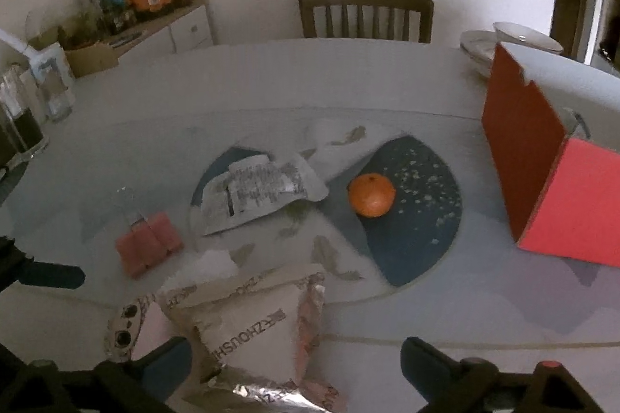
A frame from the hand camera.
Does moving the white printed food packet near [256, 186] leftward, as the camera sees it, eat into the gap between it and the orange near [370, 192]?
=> no
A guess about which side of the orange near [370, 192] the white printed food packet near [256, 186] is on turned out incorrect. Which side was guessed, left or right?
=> right
